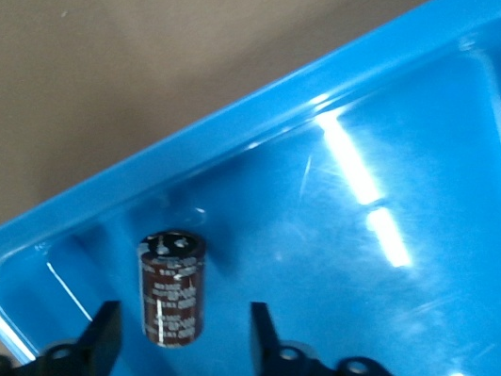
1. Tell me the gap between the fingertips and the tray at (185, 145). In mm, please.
89 mm
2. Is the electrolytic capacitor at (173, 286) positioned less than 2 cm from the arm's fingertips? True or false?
False
